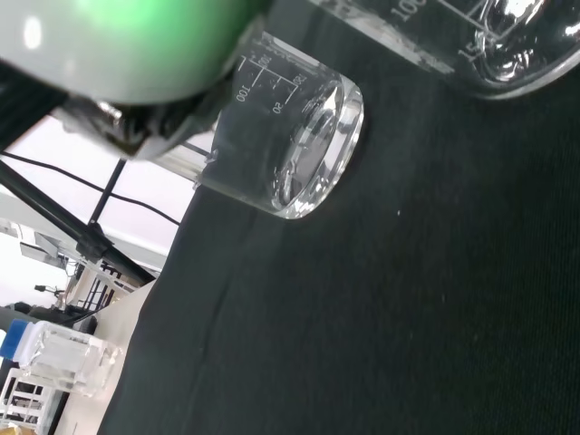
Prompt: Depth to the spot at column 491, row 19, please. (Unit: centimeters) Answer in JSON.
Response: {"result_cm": 10.7}

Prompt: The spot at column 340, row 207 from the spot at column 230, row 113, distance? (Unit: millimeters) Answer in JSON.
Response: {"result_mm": 71}

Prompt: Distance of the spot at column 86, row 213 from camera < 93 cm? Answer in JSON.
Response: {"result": true}

